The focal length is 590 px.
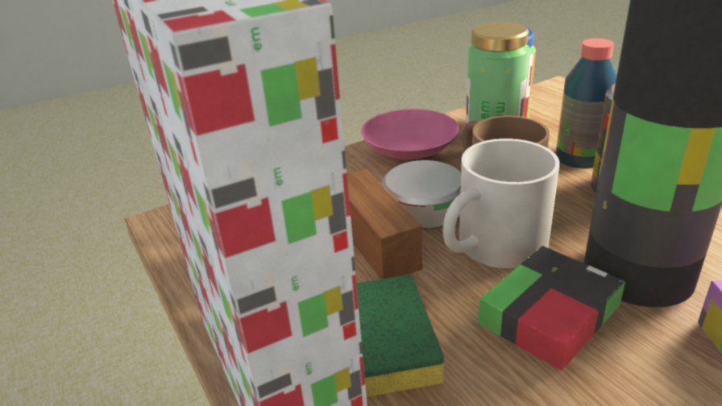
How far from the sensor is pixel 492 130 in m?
0.608

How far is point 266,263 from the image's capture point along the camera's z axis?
255mm

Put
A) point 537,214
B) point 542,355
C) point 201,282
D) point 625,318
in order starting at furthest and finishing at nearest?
point 537,214 → point 625,318 → point 542,355 → point 201,282

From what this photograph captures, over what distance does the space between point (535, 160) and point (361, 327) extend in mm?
228

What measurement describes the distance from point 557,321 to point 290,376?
0.711 feet

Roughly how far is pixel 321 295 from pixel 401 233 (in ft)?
0.711

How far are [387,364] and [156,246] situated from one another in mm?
291

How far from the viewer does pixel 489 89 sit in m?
0.607

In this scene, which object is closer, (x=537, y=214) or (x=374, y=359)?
(x=374, y=359)

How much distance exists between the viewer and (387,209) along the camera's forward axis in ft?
1.695

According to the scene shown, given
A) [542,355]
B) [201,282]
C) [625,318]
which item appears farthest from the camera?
[625,318]

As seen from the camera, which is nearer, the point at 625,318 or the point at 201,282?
the point at 201,282

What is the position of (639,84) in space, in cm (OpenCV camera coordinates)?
(18.5, -7.9, 39.1)

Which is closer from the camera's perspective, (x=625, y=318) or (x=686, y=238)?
(x=686, y=238)

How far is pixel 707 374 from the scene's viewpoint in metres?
0.405

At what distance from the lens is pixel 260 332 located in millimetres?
272

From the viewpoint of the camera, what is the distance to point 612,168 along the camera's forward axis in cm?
43.6

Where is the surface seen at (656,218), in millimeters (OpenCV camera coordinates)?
(213, 11, 422)

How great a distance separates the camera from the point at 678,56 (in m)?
0.364

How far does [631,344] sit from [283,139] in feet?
1.088

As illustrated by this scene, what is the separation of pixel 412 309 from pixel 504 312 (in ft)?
0.223

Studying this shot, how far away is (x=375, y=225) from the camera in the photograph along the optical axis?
0.497 meters

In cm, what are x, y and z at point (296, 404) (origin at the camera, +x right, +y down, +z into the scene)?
(-3.3, 10.5, 30.6)
